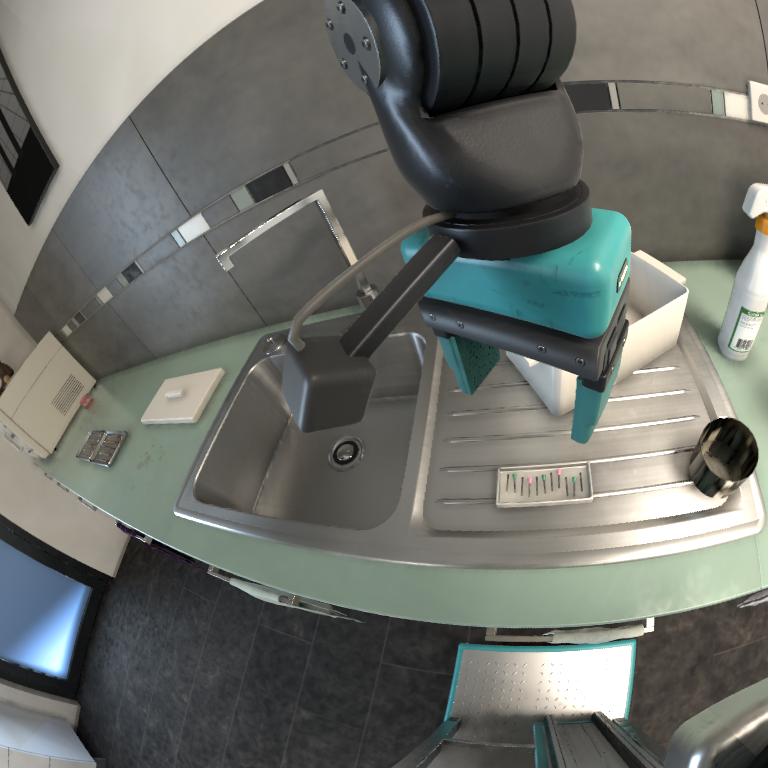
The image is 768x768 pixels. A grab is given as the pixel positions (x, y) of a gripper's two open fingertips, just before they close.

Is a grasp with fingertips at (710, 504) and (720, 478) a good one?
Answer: Yes

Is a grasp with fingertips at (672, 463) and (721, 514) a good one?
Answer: No

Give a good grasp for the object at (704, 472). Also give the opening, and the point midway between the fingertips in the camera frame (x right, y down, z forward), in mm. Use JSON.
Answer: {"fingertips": [[682, 453], [729, 505]], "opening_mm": 90, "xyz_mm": [363, 107, 254]}

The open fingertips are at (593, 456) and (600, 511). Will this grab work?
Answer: No

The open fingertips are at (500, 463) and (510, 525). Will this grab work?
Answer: No

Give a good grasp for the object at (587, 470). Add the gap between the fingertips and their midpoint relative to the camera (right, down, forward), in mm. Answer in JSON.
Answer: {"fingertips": [[543, 460], [545, 515]], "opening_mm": 72, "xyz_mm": [189, 121, 360]}

